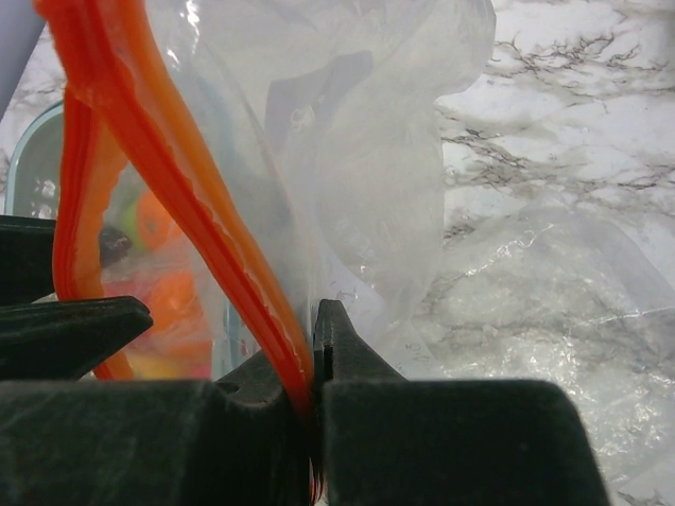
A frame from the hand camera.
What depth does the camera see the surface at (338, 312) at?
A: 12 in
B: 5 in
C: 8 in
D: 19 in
B
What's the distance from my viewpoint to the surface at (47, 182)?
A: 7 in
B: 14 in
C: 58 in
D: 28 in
B
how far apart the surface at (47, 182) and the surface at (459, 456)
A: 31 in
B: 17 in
B
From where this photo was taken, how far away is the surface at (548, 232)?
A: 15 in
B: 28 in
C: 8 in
A
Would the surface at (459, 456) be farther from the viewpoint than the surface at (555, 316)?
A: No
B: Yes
A
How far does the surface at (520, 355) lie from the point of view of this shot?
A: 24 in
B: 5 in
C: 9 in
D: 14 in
D
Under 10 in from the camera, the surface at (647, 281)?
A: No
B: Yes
A
